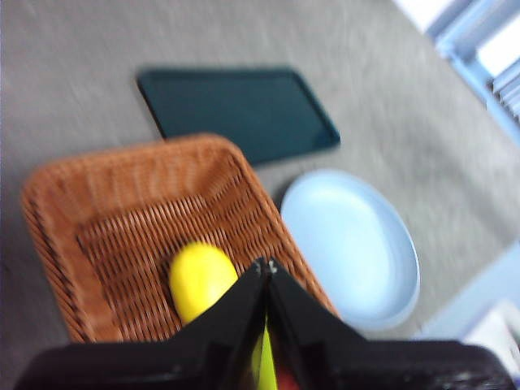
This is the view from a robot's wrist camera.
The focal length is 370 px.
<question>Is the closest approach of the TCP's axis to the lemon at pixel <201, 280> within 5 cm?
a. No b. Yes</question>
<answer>a. No</answer>
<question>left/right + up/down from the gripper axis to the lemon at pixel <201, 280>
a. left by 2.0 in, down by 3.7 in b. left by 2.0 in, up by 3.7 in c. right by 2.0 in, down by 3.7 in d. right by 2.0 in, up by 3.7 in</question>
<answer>a. left by 2.0 in, down by 3.7 in</answer>
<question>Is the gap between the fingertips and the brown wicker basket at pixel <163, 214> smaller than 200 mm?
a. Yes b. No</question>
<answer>b. No</answer>
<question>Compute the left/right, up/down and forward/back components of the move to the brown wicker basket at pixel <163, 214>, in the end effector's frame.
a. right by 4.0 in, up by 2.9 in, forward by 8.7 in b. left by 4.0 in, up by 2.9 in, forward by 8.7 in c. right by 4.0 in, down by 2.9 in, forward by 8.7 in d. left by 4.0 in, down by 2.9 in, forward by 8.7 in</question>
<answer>d. left by 4.0 in, down by 2.9 in, forward by 8.7 in</answer>
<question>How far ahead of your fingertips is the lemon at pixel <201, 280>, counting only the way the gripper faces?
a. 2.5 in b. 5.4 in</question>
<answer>b. 5.4 in</answer>
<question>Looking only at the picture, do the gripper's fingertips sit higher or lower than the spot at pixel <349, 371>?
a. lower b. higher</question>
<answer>b. higher</answer>
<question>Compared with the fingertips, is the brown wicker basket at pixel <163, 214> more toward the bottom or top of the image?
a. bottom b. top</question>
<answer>b. top</answer>
